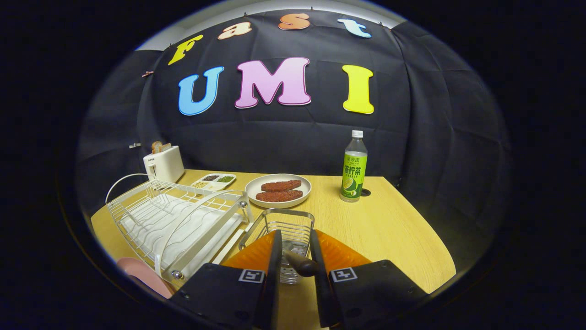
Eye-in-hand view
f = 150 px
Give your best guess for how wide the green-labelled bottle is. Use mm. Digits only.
59
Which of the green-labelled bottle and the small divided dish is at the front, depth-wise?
green-labelled bottle
